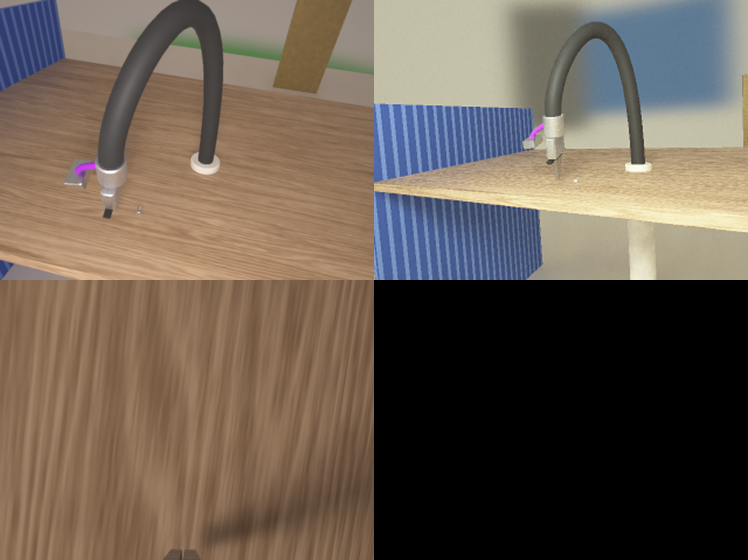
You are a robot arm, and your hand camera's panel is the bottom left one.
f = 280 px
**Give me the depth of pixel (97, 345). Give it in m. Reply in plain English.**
Roughly 0.107 m from the viewpoint.

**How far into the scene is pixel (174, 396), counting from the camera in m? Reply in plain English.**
It's about 0.113 m away.

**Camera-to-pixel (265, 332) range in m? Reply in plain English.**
Approximately 0.117 m.

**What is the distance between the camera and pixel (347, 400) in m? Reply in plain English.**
Maybe 0.126 m.

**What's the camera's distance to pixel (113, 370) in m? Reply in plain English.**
Roughly 0.109 m from the viewpoint.

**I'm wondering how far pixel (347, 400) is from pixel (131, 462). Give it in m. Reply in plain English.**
roughly 0.102 m

